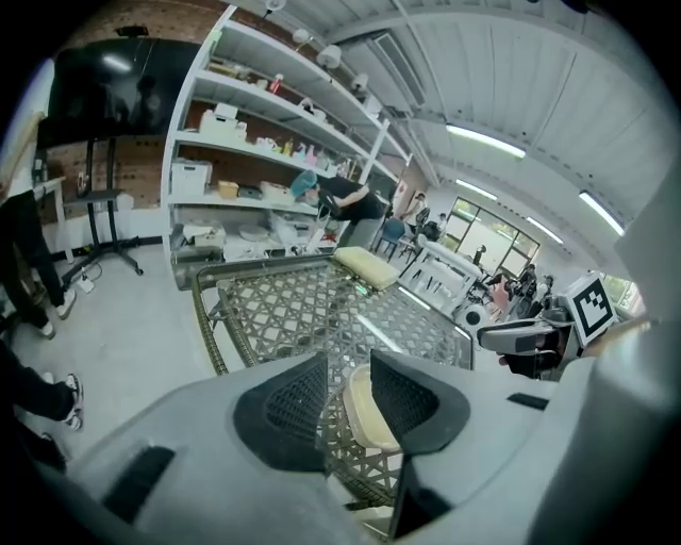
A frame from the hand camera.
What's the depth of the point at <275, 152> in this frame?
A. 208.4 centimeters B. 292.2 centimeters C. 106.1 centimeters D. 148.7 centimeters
C. 106.1 centimeters
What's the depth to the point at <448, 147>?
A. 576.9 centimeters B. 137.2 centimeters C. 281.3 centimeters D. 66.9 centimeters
C. 281.3 centimeters
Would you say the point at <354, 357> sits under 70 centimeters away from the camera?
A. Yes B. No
A. Yes
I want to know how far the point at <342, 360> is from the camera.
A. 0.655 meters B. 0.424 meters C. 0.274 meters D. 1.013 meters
C. 0.274 meters
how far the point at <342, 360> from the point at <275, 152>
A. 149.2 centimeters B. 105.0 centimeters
A. 149.2 centimeters
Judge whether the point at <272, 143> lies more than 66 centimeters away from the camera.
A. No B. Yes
B. Yes
